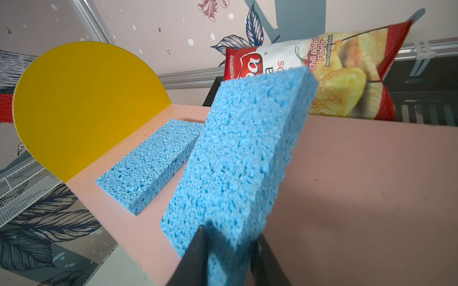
> what sideways move puts the gripper in line with the blue sponge seen at <137, 178> in centimeters? Use signs: + is right.
-9.2
> Depth estimate for the blue sponge seen at <137, 178>, please. [centimeters]
16.5
